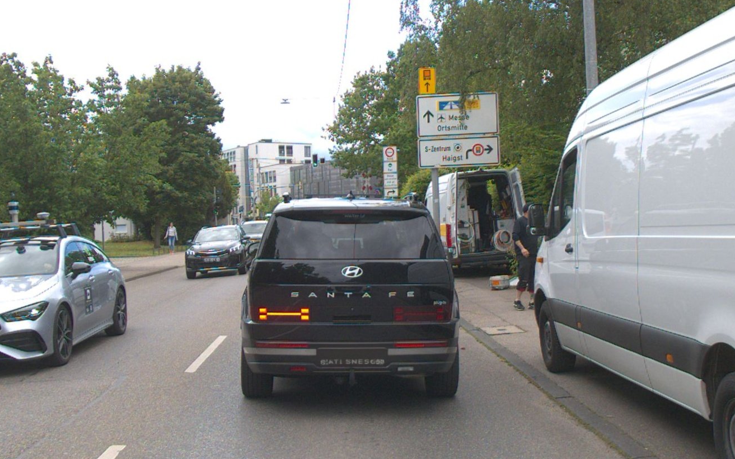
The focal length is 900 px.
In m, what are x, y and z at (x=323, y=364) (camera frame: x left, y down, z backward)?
(0.34, 1.00, -7.00)

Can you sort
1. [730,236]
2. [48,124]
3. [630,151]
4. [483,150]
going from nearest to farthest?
[730,236]
[630,151]
[483,150]
[48,124]

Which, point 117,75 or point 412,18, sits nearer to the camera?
point 412,18

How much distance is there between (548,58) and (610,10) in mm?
1546

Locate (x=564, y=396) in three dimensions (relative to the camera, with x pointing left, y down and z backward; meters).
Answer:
(-1.71, 1.39, -7.90)

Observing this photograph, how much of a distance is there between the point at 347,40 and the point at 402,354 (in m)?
18.2

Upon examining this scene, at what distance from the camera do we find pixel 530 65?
19.2m

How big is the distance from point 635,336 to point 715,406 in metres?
1.25

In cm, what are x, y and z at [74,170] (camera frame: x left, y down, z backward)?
(1033, -200, -3169)

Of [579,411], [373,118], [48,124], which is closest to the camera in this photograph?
[579,411]

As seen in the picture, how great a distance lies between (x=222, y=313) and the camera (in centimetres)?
1536

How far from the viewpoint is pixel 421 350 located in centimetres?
707

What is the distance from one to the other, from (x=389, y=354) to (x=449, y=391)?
1.00m

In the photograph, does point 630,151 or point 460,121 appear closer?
point 630,151

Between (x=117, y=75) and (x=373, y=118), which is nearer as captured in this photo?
(x=117, y=75)

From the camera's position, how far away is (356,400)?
7.61 m

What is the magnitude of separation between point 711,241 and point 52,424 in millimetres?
4929

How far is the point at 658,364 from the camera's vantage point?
6.10m

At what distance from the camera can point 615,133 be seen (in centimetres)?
701

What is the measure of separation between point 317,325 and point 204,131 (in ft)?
177

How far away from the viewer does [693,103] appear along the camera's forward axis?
548 centimetres

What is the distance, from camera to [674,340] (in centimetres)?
577

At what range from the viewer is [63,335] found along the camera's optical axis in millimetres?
9995
